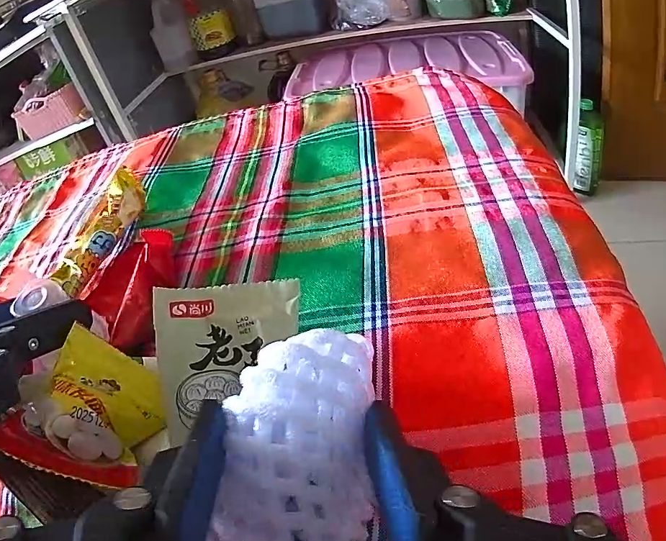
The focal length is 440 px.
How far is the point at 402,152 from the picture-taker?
0.262 m

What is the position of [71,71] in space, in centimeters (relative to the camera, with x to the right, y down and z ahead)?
(-56.9, -46.3, 79.5)

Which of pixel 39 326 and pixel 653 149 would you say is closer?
pixel 39 326

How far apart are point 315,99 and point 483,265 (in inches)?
8.55

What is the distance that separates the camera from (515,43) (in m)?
1.003

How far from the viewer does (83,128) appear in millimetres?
908

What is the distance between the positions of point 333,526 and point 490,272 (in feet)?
0.401

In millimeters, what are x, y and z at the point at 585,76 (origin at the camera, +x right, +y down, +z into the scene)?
(623, -480, 880)

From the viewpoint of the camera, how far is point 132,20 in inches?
37.77

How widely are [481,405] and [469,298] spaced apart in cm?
4.8

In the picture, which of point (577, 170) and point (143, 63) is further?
point (143, 63)

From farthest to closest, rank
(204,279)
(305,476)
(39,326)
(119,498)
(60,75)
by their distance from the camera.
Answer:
1. (60,75)
2. (204,279)
3. (39,326)
4. (305,476)
5. (119,498)

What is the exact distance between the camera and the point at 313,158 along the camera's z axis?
281mm

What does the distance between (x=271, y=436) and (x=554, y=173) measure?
21.0cm

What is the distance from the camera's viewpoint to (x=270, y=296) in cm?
17.3

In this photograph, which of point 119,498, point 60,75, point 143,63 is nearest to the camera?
point 119,498

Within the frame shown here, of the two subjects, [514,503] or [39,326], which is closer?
[514,503]

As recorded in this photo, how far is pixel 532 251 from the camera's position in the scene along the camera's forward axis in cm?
18.2

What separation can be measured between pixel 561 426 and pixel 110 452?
148mm

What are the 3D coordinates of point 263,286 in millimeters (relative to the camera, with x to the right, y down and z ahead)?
(-28, 6, 175)

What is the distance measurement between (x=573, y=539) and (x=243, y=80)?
1.296 m

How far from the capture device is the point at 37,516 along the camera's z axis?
0.109m

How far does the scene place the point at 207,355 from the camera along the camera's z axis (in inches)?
6.20
